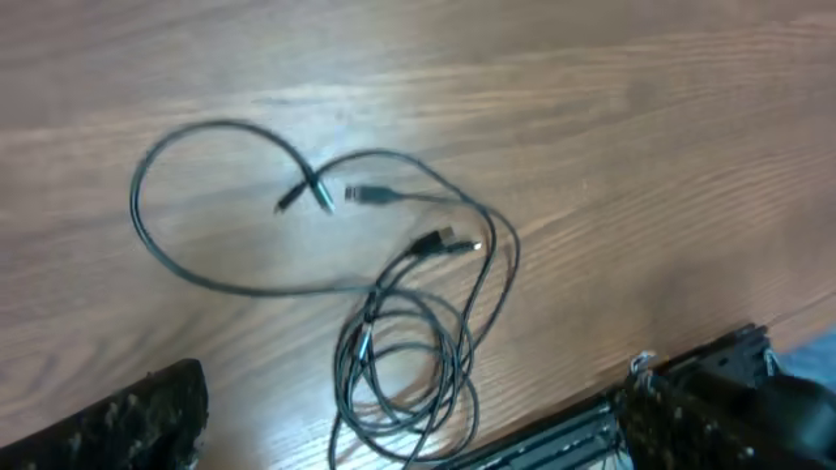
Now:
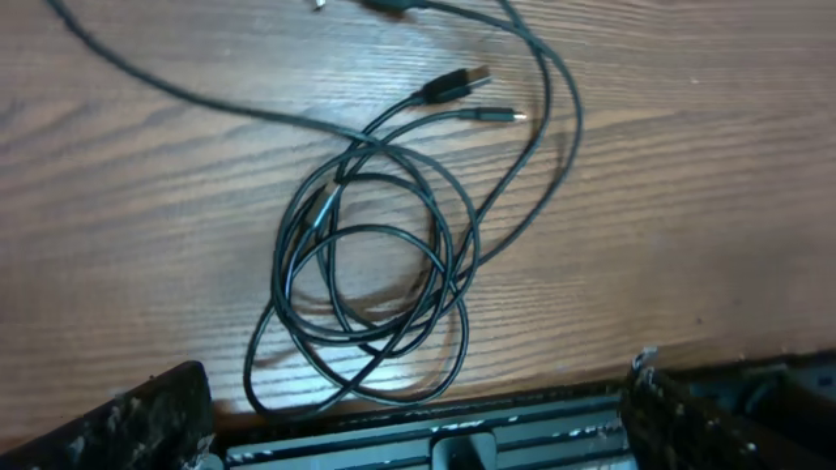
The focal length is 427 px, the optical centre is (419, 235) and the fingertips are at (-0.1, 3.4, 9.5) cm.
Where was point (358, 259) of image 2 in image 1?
[390, 367]
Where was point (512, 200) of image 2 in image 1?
[484, 297]
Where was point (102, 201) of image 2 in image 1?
[214, 377]
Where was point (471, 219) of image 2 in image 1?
[460, 320]
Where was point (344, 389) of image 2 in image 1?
[406, 464]
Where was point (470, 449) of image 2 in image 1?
out of view
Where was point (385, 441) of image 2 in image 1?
out of view
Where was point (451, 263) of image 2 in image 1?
[455, 354]
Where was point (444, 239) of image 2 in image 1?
[446, 339]
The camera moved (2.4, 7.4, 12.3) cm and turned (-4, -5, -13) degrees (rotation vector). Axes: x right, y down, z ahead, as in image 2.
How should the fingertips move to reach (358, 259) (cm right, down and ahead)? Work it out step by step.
Match in image 1: (390, 367)
Lens distortion: small
With the camera's turn undone = (390, 367) rotated by (4, 5, 13) degrees = (402, 329)
Parallax in y = 329 - 259 = 70 px
Pixels from centre = 329 - 235 = 94 px
Depth = (focal length × move down - pixels from centre × move ahead) / parallax = (427 × 7.4 - 94 × 12.3) / 70 = (3159.8 - 1156.2) / 70 = 2003.6 / 70 = 28.6 cm
Right of the camera = (x - centre x) × depth / focal length = (358 - 419) × 28.6 / 427 = -4.1 cm
Down from the camera = (y - centre y) × depth / focal length = (259 - 235) × 28.6 / 427 = 1.6 cm
Offset = (right, down, depth) - fingertips = (-4.1, 1.6, 28.6) - (-0.1, 3.4, 9.5) = (-4.0, -1.8, 19.1) cm
If I closed now, would that point be between the fingertips? no
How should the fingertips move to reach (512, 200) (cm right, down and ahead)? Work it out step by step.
Match in image 1: (484, 297)
Lens distortion: small
With the camera's turn undone = (484, 297) rotated by (4, 5, 13) degrees = (509, 285)
Parallax in y = 285 - 200 = 85 px
Pixels from centre = 285 - 235 = 50 px
Depth = (focal length × move down - pixels from centre × move ahead) / parallax = (427 × 7.4 - 50 × 12.3) / 85 = (3159.8 - 615) / 85 = 2544.8 / 85 = 29.9 cm
Right of the camera = (x - centre x) × depth / focal length = (512 - 419) × 29.9 / 427 = 6.5 cm
Down from the camera = (y - centre y) × depth / focal length = (200 - 235) × 29.9 / 427 = -2.5 cm
Offset = (right, down, depth) - fingertips = (6.5, -2.5, 29.9) - (-0.1, 3.4, 9.5) = (6.6, -5.9, 20.4) cm
If I closed now, would that point be between the fingertips? no
